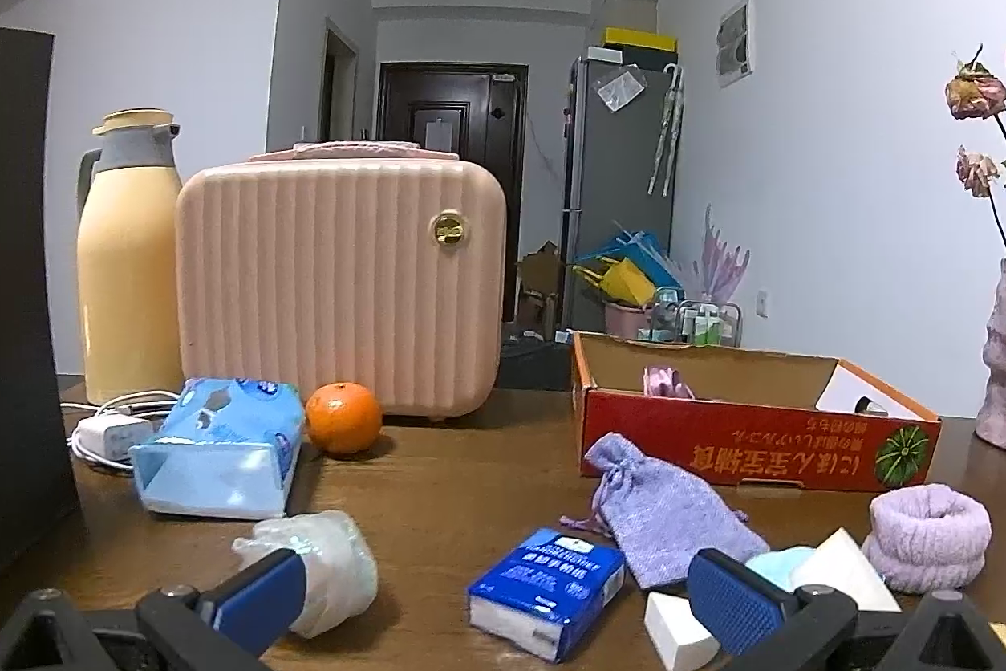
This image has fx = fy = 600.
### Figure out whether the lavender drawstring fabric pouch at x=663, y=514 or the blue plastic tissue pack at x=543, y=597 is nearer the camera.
The blue plastic tissue pack.

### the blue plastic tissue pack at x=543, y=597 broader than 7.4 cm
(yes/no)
No.

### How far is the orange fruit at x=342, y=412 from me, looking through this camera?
46.2 cm.

